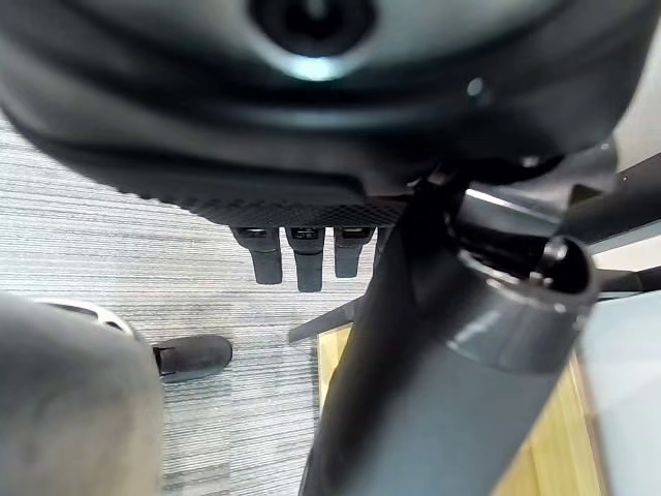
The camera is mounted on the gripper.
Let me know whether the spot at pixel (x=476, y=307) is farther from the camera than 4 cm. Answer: yep
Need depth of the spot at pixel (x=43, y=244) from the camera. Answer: about 50.4 cm
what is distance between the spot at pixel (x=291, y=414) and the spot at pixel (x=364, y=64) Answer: about 62.7 cm
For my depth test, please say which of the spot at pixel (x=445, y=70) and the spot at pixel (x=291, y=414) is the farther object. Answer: the spot at pixel (x=291, y=414)
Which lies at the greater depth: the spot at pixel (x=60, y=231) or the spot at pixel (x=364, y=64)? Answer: the spot at pixel (x=60, y=231)
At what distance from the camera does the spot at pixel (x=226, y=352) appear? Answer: about 54.6 cm
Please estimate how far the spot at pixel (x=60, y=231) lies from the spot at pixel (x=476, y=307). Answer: about 67.1 cm
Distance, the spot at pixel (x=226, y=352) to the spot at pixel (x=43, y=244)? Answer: about 33.6 cm
